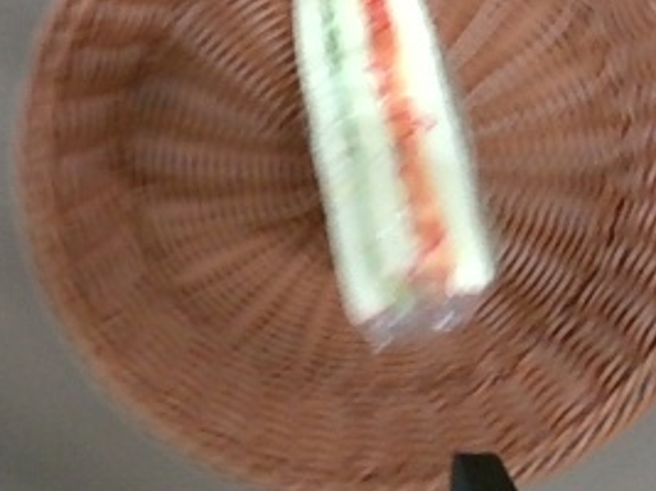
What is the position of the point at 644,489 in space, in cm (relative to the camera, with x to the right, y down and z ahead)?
(15.3, 11.8, 49.1)

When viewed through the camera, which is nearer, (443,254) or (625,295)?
(443,254)

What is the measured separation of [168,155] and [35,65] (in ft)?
0.254

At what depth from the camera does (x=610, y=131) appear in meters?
0.414

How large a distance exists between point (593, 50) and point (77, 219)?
23.2cm

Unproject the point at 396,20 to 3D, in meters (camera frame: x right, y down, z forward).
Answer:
(0.025, -0.084, 0.352)

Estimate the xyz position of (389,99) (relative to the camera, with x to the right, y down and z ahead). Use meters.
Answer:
(0.022, -0.053, 0.342)

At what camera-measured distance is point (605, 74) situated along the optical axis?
40.5 centimetres

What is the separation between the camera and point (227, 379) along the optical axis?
447mm

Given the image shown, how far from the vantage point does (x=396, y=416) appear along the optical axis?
1.473 ft

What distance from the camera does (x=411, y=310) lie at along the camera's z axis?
321 mm

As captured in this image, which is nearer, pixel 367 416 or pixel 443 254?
pixel 443 254

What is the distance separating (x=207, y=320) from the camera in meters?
0.452

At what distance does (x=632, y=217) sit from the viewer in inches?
16.56

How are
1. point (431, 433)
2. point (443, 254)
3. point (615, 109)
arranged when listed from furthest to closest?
point (431, 433) → point (615, 109) → point (443, 254)

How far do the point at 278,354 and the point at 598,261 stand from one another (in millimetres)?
151

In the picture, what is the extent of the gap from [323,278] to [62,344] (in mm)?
138

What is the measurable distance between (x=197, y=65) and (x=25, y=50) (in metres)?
0.082

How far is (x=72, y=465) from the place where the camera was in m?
0.495

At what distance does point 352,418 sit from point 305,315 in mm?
52

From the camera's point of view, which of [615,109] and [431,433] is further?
[431,433]

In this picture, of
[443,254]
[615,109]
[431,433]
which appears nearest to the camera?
[443,254]

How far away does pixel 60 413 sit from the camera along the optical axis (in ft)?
1.592
